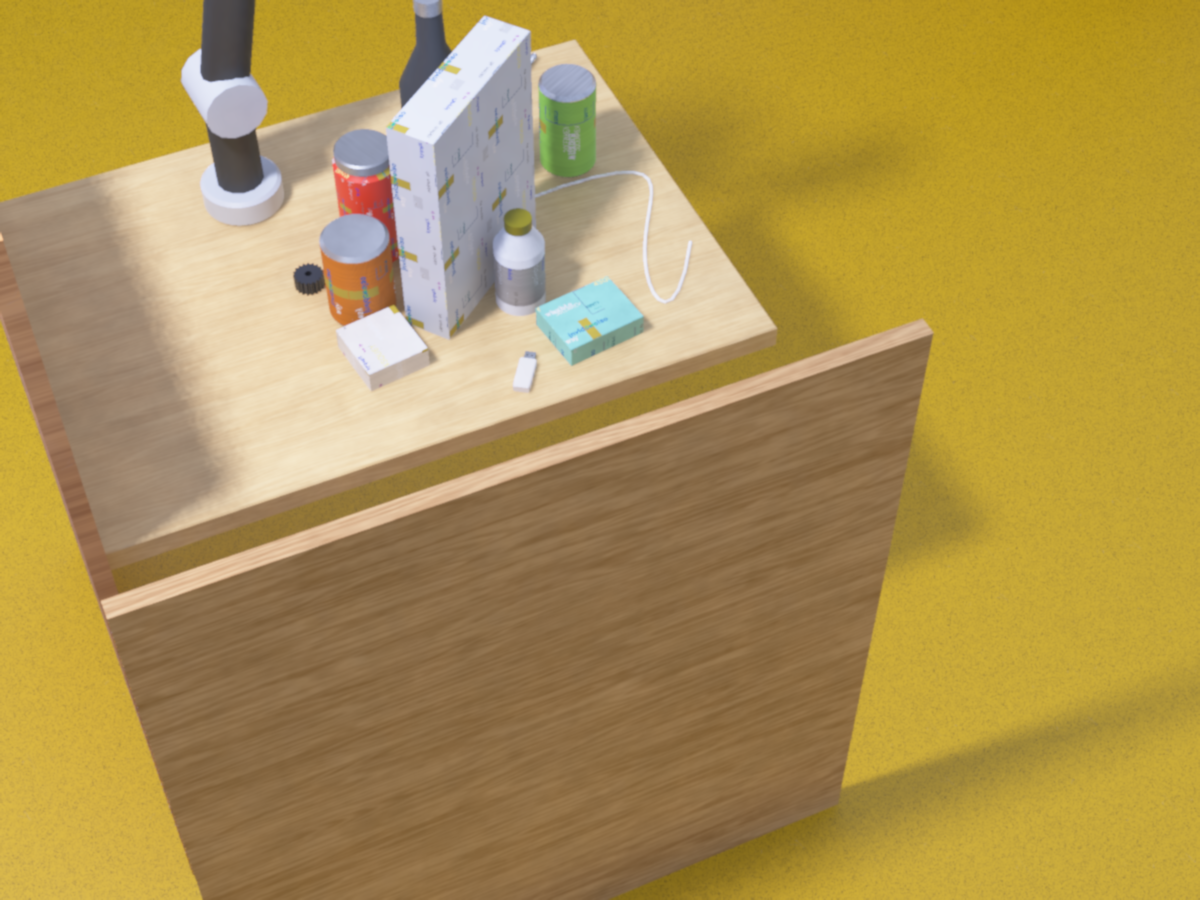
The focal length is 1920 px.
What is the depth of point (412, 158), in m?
1.896
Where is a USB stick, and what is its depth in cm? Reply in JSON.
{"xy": [525, 372], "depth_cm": 204.1}
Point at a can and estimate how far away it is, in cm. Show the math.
Position in the image: (567, 120)
Edges: (566, 64), (566, 177)
Apparent size = 177 - 64 = 113 px
Real size ≈ 13.2 cm
Depth = focal length * real size / apparent size = 1920 * 13.2 / 113 = 224.3 cm
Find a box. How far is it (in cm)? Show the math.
Position in the image: (382, 348)
Edges: (350, 362), (415, 333)
Apparent size = sqrt((415 - 350)^2 + (362 - 333)^2) = 71 px
Real size ≈ 7.7 cm
Depth = focal length * real size / apparent size = 1920 * 7.7 / 71 = 208.2 cm
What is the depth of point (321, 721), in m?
1.809
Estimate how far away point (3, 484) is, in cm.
278.0
